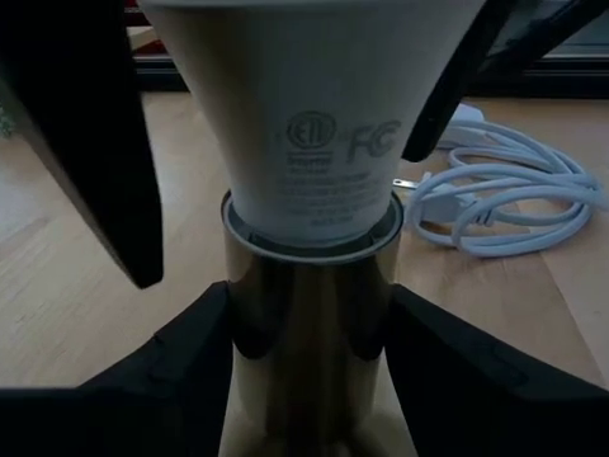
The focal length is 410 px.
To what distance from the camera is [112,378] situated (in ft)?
0.19

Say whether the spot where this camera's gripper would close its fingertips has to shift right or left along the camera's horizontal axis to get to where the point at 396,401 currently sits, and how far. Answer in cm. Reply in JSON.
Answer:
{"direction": "right", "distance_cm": 2.7}

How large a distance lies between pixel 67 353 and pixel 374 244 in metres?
0.13

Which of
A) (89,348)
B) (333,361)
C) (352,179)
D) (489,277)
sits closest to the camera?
(352,179)

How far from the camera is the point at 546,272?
18.5 cm

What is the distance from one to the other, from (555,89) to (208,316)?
1.359 ft

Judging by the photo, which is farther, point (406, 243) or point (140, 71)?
point (140, 71)

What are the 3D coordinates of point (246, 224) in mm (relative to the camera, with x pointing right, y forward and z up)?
(-11, 78, 1)

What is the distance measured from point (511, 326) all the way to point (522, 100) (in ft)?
0.98

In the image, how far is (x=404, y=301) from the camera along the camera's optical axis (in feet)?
0.31

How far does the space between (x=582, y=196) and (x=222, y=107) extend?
0.18 meters

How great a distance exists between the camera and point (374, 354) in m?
0.10

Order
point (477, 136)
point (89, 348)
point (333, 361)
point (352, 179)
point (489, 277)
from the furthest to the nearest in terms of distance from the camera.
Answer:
point (477, 136) → point (489, 277) → point (89, 348) → point (333, 361) → point (352, 179)

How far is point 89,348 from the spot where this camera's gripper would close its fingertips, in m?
0.09

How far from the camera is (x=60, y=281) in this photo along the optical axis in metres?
0.18

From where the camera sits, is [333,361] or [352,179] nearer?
[352,179]

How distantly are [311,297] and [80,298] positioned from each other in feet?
0.44

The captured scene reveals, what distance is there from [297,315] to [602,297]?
151 millimetres

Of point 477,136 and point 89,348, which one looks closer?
point 89,348

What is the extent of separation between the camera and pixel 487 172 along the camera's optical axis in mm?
196

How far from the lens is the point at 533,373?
0.07m

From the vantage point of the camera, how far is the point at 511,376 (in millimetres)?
64

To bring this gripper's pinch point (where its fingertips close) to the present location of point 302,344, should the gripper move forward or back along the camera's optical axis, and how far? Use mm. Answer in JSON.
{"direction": "back", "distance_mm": 25}

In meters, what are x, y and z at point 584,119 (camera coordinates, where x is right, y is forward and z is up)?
(0.220, 0.343, 0.086)

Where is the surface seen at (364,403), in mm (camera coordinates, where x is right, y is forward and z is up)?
(15, 104, -44)

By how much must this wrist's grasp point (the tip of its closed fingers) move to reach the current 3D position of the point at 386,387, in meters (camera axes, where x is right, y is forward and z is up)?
(0.025, 0.022, -0.030)

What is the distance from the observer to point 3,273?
0.592ft
